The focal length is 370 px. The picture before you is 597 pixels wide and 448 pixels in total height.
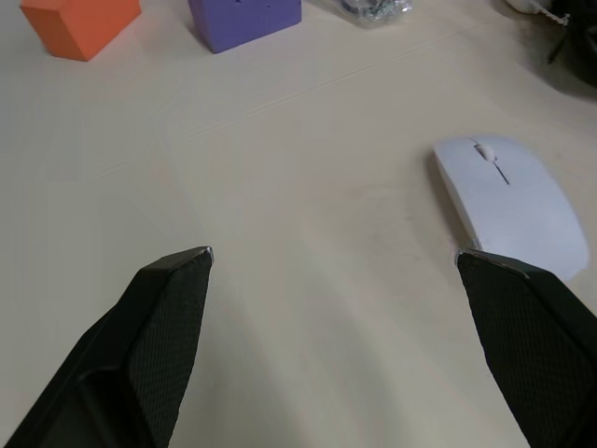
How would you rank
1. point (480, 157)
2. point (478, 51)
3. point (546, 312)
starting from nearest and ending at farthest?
1. point (546, 312)
2. point (480, 157)
3. point (478, 51)

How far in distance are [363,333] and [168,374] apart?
5.28 inches

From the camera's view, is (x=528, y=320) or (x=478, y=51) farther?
(x=478, y=51)

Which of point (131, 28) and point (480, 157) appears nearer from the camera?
point (480, 157)

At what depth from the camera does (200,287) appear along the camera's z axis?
0.305 feet

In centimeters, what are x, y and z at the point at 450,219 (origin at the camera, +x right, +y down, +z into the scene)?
(9.3, -0.1, 22.4)

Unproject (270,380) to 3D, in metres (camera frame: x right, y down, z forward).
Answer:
(-0.013, 0.075, 0.173)

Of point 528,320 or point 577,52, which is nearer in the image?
point 528,320

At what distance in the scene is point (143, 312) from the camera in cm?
6.5

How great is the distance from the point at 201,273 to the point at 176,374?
0.028 meters

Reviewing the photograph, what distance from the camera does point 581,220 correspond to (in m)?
0.217

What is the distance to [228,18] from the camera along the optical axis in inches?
13.16

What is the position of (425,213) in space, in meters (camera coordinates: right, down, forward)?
(0.080, -0.005, 0.230)

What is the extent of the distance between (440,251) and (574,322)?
0.507 ft

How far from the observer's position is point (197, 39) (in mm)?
393

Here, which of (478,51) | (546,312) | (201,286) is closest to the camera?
(546,312)

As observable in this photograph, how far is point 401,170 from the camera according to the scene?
25.4 centimetres

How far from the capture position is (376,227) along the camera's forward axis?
0.752ft

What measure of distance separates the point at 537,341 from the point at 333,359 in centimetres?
12.4

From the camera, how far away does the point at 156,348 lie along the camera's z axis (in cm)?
6.5

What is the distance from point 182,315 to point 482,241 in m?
0.175

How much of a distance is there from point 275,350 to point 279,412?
29 millimetres

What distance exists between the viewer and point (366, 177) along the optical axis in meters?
0.254
